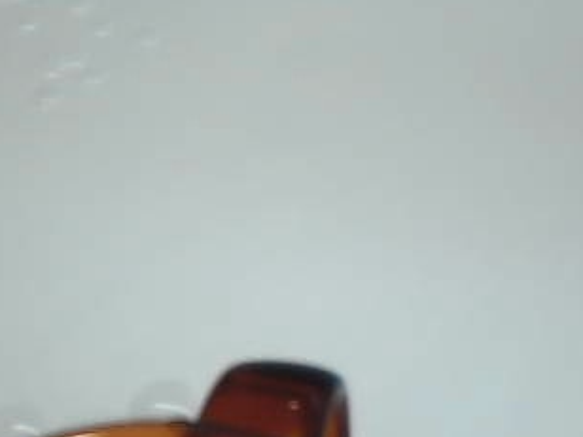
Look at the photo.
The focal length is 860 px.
depth at the point at (538, 87) = 192 mm.
depth of the point at (432, 205) = 169 mm.
depth reading for the point at (52, 314) = 159 mm.
the point at (188, 135) distance from lens = 193 mm.
distance from camera to the point at (264, 122) = 193 mm.
